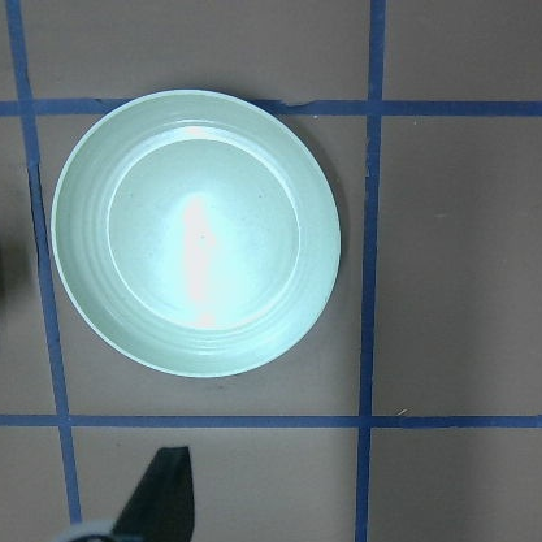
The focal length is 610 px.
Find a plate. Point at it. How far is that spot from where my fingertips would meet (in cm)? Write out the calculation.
Where the fingertips would meet: pixel (373, 457), depth ~ 15.9 cm
Plate: pixel (196, 226), depth ~ 43.4 cm
Ahead = object depth - fingertip depth = 43.4 - 15.9 = 27.5 cm
Right of the fingertips ~ -10.6 cm
Down from the fingertips ~ -9.8 cm
Total distance = sqrt(ahead**2 + right**2 + down**2) = sqrt(27.5**2 + (-10.6)**2 + (-9.8)**2) = 31.1 cm
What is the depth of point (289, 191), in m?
0.424
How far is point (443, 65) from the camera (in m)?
0.409
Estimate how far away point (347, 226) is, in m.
0.440
